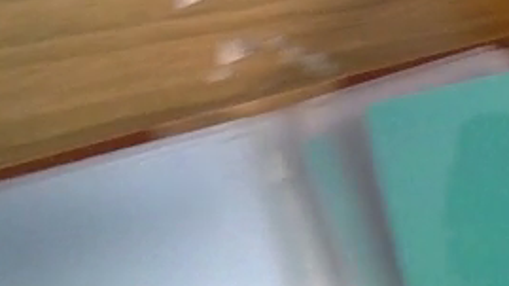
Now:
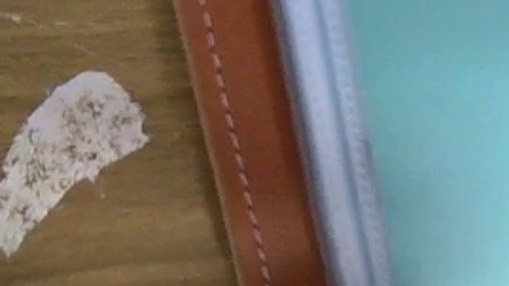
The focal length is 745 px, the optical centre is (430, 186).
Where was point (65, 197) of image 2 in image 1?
out of view
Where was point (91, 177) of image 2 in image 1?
out of view
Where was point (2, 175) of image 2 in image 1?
out of view
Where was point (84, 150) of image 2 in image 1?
out of view
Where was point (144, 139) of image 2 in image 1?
out of view
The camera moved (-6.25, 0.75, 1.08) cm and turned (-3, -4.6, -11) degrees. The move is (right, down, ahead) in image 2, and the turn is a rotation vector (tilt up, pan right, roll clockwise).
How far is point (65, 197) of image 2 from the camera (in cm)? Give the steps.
Match in image 1: out of view, so can't triangulate
Estimated depth ≈ 10.3 cm
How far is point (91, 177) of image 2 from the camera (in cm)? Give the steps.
Match in image 1: out of view, so can't triangulate
Estimated depth ≈ 10.4 cm
